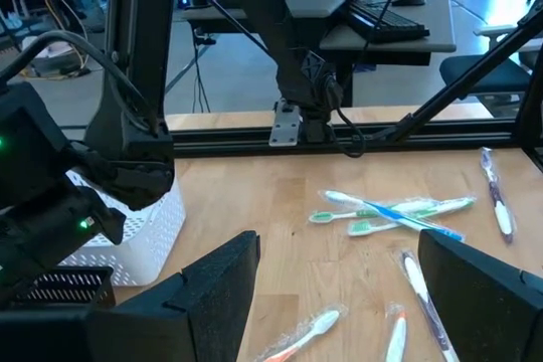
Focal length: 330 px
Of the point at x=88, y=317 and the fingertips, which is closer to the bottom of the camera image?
the point at x=88, y=317
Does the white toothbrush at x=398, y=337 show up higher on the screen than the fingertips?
no
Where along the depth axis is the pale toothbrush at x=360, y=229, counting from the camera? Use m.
0.434m
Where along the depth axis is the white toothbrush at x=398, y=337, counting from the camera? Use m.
0.316m
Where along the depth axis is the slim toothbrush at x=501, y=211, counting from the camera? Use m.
0.433m
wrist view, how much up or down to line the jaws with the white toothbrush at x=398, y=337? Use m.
0.193m down
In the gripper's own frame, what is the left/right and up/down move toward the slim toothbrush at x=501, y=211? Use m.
0.249m right and 0.127m down
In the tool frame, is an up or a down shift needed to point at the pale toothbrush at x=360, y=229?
down
